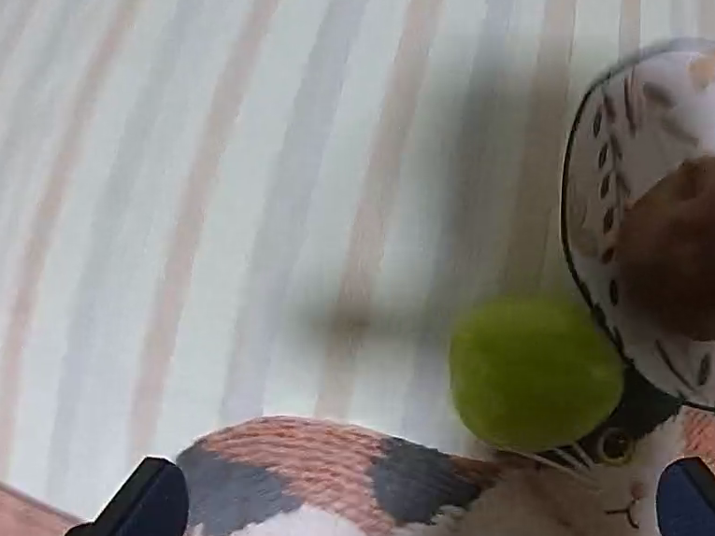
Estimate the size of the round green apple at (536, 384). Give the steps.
Real span ≈ 5.2 cm
Opposite edges: (536, 296), (536, 451)
Apparent span = 451 − 296 = 155 px
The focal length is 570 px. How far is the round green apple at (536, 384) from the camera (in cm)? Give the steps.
Depth = focal length × real span ÷ apparent span = 570 × 5.2 ÷ 155 = 19.1 cm
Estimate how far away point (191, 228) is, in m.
0.232
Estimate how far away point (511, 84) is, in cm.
24.1
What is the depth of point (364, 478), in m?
0.216
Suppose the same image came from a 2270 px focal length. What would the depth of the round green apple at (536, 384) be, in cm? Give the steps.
Depth = focal length × real span ÷ apparent span = 2270 × 5.2 ÷ 155 = 76.2 cm
